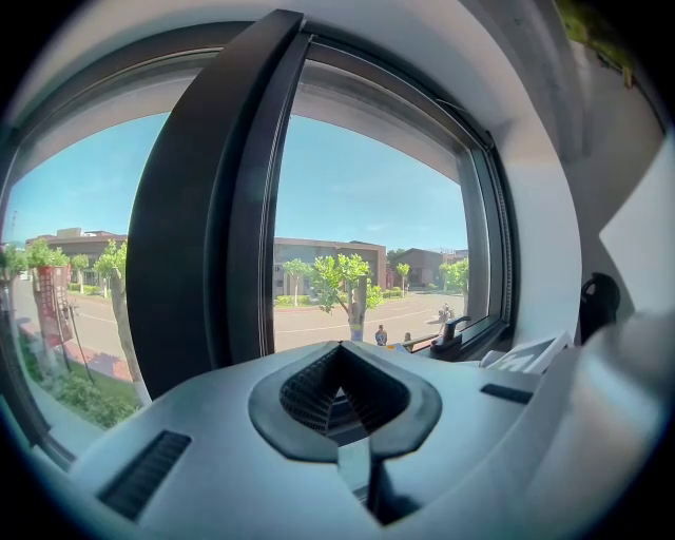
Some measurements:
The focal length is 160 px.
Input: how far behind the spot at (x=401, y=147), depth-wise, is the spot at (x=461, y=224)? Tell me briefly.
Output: Close to 0.143 m.
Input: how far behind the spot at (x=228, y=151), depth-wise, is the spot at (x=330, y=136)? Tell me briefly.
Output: Close to 0.286 m.
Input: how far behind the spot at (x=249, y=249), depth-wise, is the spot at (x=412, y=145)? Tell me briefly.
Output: Close to 0.357 m.
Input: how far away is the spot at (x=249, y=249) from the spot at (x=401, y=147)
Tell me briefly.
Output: I'd say 0.628 m.
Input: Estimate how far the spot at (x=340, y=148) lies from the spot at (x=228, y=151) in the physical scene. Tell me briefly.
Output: My estimate is 0.406 m.
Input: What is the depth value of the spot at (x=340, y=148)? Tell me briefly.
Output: Roughly 0.410 m.
